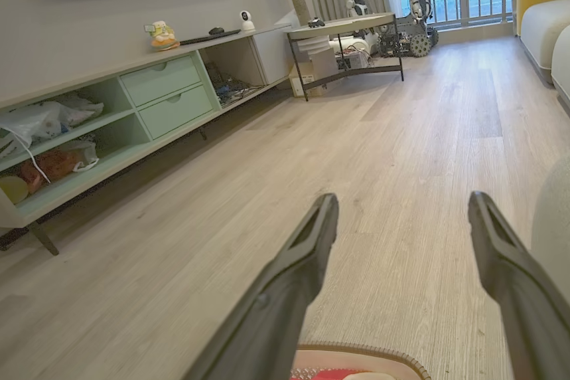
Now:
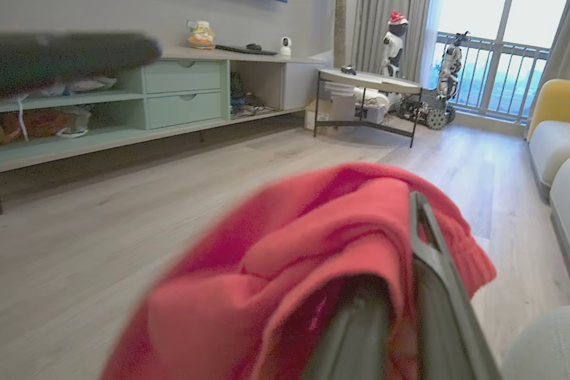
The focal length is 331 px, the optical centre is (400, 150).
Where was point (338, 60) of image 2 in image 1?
[302, 17]
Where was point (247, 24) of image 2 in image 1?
[200, 9]
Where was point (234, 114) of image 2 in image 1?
[224, 103]
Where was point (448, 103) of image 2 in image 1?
[427, 25]
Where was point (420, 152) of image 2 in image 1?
[413, 82]
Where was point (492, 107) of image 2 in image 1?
[473, 14]
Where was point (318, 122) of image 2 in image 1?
[305, 86]
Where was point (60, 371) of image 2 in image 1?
[159, 352]
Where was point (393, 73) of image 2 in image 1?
[362, 12]
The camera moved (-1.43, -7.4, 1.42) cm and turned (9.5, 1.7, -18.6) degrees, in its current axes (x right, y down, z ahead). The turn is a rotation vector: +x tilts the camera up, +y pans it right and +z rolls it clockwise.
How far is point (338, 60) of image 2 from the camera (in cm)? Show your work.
Same point in image 1: (302, 17)
Lens distortion: small
Corrected for the turn = (302, 17) rotated by (-9.5, -1.7, 18.6) degrees = (334, 52)
Shift in y = 52 − 60 = -8 px, too small to triangulate
Depth ≈ 302.9 cm
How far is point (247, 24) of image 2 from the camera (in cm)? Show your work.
Same point in image 1: (200, 9)
Lens distortion: small
Corrected for the turn = (200, 9) rotated by (-9.5, -1.7, 18.6) degrees = (245, 14)
Shift in y = 14 − 24 = -10 px
Pixels from centre = 14 − 150 = -136 px
Depth = (focal length × move down − pixels from centre × move ahead) ÷ shift = (331 × (-7.4) − (-136) × 1.42) ÷ (-10) = (-2449.4 − (-193.12)) ÷ (-10) = -2256.28 ÷ (-10) = 225.6 cm
